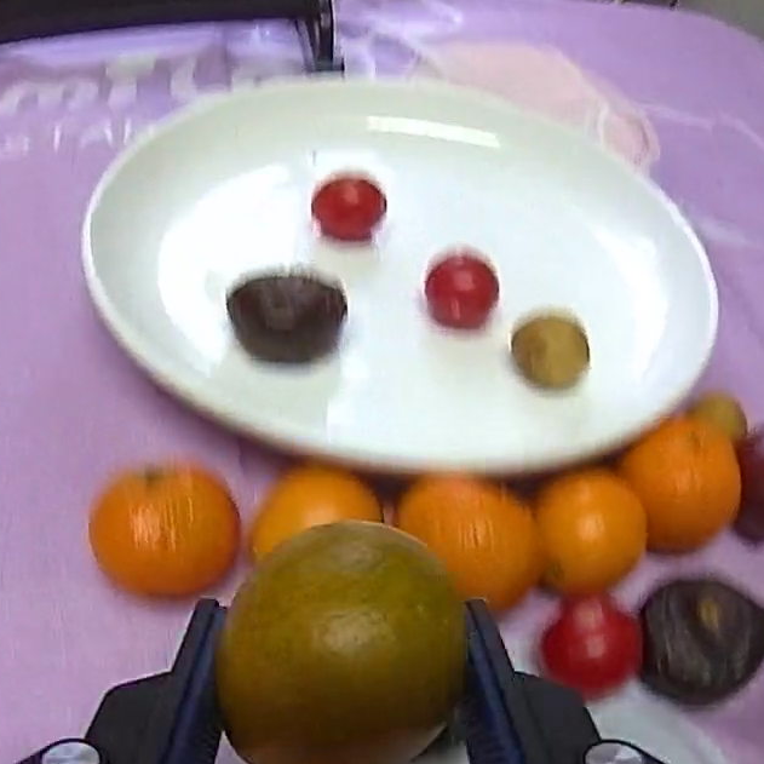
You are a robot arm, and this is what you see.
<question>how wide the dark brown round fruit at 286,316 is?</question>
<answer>approximately 0.040 meters</answer>
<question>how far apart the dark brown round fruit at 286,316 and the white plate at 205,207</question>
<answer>approximately 0.102 meters</answer>
